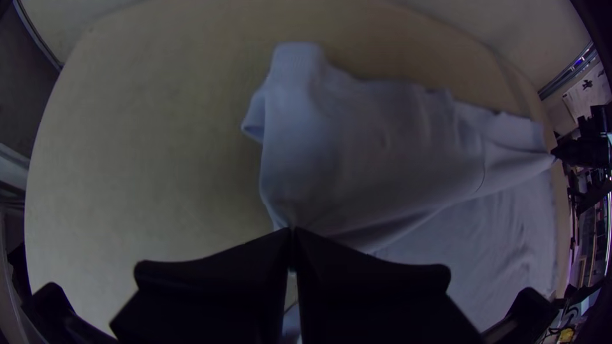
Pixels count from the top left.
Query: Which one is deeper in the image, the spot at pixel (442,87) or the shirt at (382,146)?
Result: The spot at pixel (442,87)
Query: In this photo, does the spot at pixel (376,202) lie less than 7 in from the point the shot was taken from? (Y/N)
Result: Y
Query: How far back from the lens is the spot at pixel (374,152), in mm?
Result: 151 mm
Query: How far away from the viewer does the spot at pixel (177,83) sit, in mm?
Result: 156 mm
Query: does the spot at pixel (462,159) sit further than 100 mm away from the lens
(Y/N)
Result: Y
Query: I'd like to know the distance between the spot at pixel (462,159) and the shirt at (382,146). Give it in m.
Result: 0.090 m
